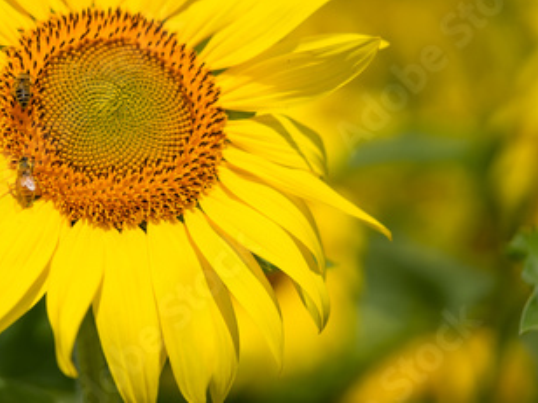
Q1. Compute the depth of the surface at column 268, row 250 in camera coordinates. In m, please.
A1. 0.420m

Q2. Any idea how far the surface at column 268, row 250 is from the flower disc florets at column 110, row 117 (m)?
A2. 0.063m

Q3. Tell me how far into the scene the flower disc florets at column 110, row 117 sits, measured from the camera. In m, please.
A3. 0.449m

